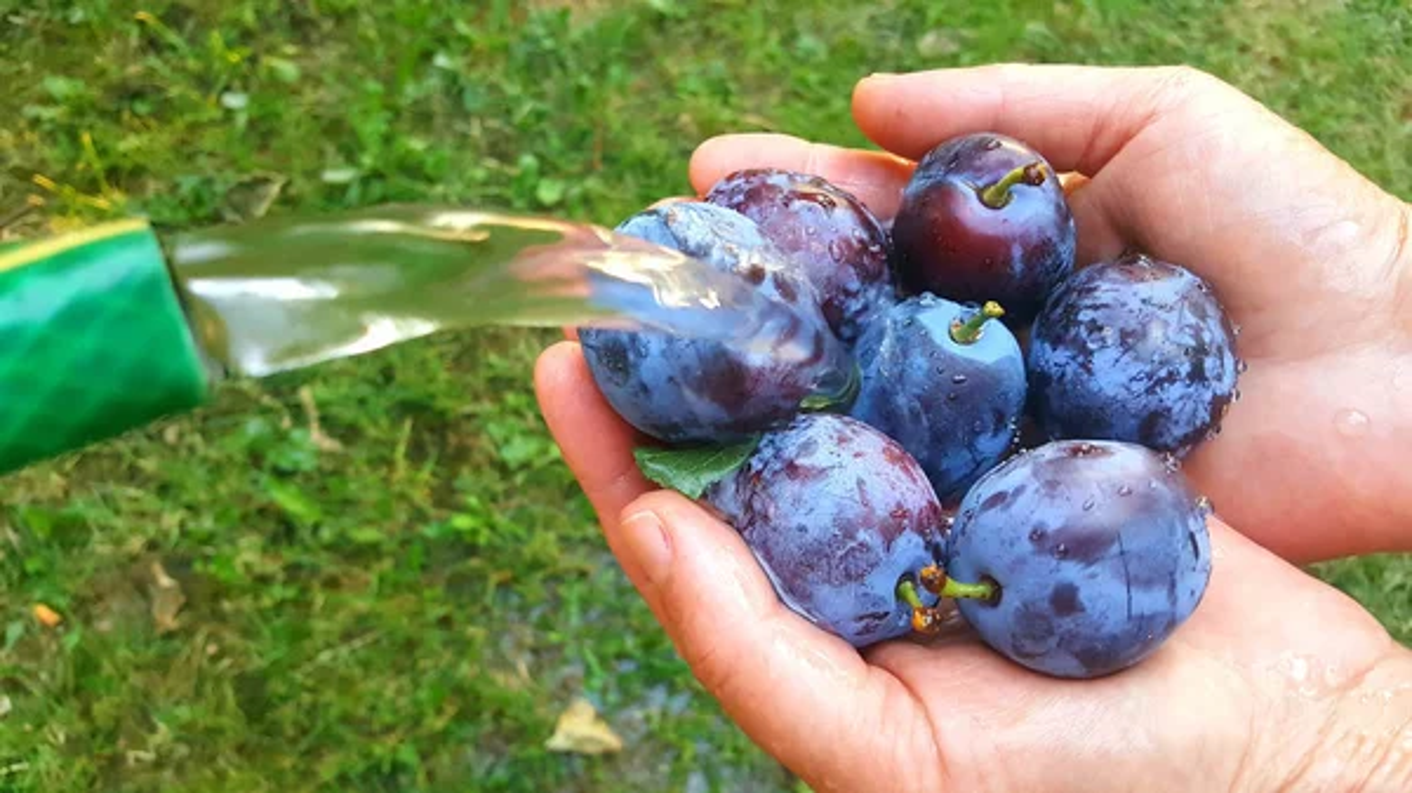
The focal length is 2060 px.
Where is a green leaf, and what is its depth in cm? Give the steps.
Position in the image: (693, 464)
Edges: (643, 471), (754, 452)
Apparent span = sqrt((754 - 643)**2 + (471 - 452)**2) = 113 px
Actual span ~ 1.9 cm
Distance from the camera = focal length * actual span / apparent span = 2060 * 1.9 / 113 = 34.6 cm
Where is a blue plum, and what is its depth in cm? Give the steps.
Position in the image: (716, 365)
Edges: (598, 387), (817, 304)
Apparent span = sqrt((817 - 598)**2 + (387 - 304)**2) = 234 px
Actual span ~ 3.8 cm
Distance from the camera = focal length * actual span / apparent span = 2060 * 3.8 / 234 = 33.5 cm
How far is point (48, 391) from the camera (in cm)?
26.3
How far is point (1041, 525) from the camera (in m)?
0.32
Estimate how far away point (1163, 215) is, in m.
0.39
